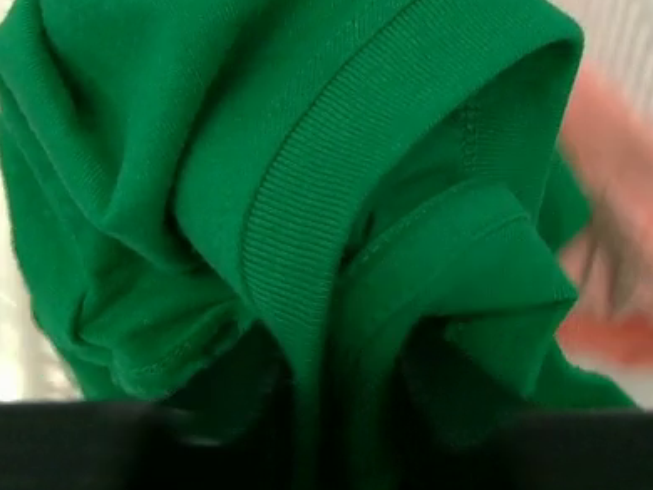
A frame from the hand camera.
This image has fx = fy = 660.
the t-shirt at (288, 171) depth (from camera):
9.8 cm
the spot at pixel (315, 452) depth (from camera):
10.6 cm
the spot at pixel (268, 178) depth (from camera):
9.8 cm
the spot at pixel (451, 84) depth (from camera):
9.8 cm
